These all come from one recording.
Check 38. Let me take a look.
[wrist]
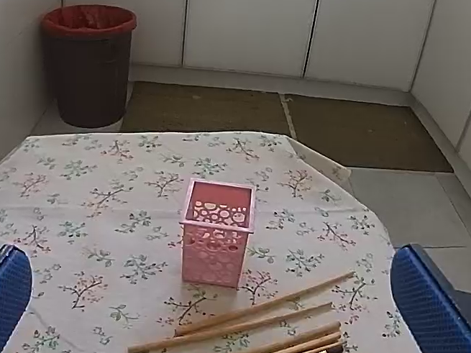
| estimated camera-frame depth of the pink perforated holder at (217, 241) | 45.6 cm. |
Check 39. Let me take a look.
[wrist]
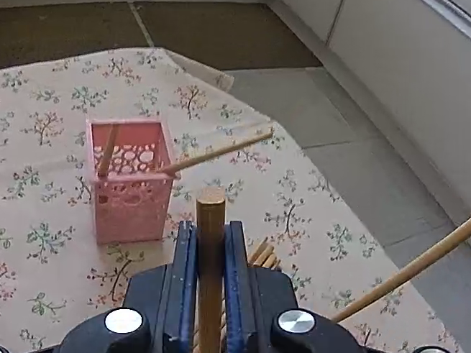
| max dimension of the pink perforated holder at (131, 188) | 11.9 cm. |
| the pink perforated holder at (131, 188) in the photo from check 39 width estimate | 6.7 cm. |
